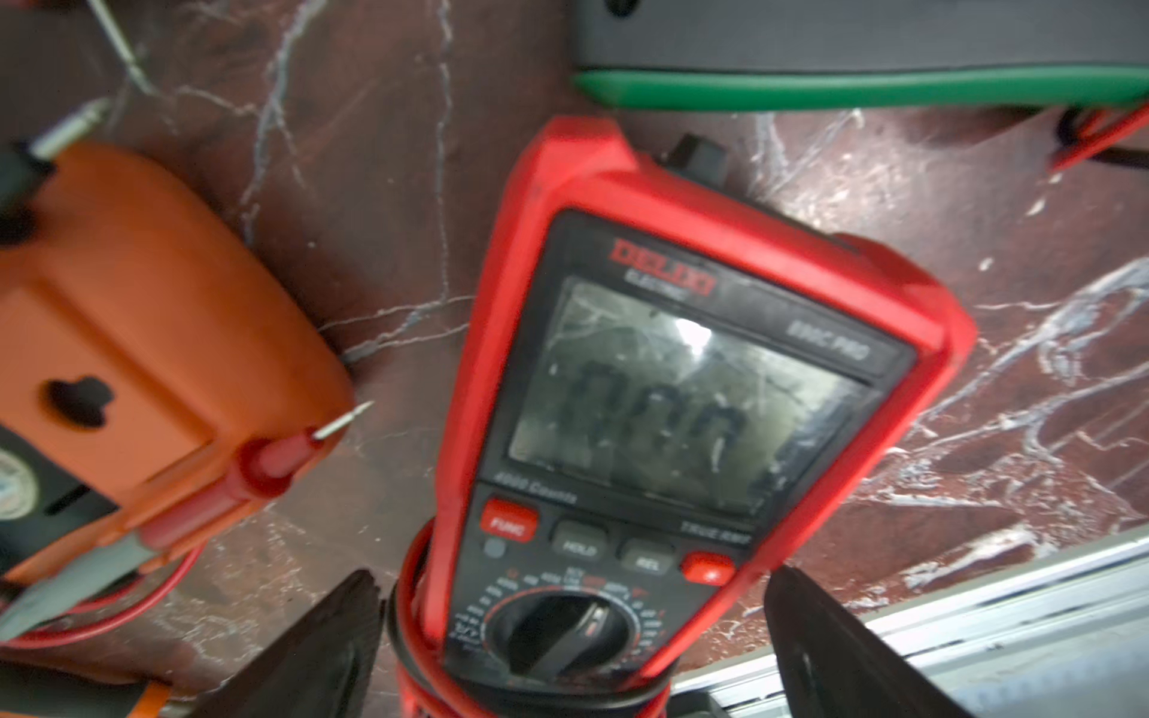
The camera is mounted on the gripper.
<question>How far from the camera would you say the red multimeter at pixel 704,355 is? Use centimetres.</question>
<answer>6.4 cm.</answer>
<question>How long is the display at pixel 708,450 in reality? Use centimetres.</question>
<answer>5.2 cm.</answer>
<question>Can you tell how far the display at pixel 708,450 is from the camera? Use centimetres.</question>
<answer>7.2 cm.</answer>
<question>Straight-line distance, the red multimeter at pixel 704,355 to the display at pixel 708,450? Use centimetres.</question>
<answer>1.8 cm.</answer>
